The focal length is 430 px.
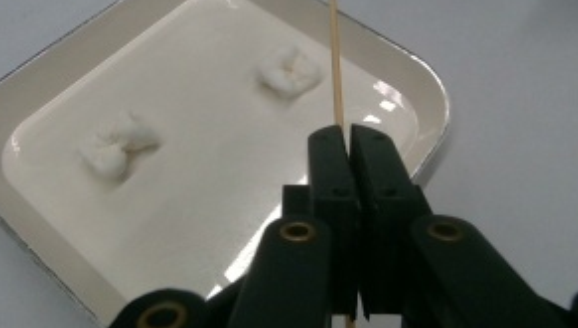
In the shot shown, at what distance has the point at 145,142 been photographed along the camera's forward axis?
6.83 inches

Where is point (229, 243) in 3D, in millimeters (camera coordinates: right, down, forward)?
(-22, 29, 160)

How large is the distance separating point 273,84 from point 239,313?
13.7 cm

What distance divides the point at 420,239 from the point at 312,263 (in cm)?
1.8

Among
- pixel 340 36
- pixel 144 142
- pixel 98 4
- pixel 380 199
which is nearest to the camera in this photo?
pixel 380 199

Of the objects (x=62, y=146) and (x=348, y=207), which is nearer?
(x=348, y=207)

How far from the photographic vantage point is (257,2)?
212mm

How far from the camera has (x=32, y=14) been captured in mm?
213

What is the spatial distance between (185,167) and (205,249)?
3.4 cm

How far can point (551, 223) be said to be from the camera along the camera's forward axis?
16.6 centimetres

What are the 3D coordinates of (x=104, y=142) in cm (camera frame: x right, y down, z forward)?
(-7.1, -0.9, 16.7)

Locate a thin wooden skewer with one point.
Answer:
[334,26]

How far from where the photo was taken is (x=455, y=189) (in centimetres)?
17.2

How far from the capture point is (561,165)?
0.177 metres

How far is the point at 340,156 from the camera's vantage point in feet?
0.305

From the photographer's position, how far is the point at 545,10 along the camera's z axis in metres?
0.218

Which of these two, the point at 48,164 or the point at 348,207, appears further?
the point at 48,164

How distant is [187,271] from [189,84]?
82 millimetres
